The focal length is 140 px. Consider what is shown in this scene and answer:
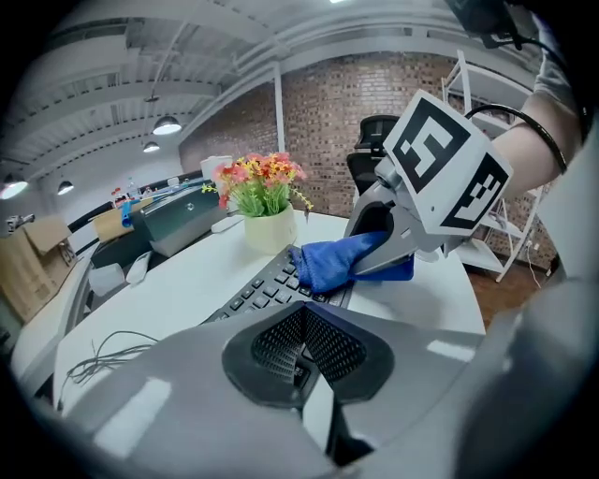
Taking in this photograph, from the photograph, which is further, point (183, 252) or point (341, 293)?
point (183, 252)

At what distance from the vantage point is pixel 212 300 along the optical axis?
0.599ft

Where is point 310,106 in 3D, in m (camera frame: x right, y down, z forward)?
(0.130, -1.811, 1.560)

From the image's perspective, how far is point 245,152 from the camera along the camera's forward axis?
99.34 inches

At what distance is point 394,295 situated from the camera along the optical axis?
173mm

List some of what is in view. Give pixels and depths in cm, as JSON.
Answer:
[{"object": "keys", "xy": [270, 290], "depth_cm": 16.9}, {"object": "cloth", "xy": [332, 263], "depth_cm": 16.6}]

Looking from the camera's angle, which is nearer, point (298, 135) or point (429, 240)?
point (429, 240)

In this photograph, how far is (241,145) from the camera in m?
2.496

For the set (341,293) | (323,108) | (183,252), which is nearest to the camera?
(341,293)

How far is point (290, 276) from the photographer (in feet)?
0.635

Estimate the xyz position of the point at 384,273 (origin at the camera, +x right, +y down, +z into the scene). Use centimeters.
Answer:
(10.8, 4.9, 16.4)

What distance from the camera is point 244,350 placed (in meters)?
0.044

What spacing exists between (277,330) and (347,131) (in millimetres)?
2095

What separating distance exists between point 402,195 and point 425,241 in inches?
1.76

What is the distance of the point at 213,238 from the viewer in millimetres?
352

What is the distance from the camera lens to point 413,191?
80mm

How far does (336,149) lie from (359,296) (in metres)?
2.006

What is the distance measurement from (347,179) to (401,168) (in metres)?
1.953
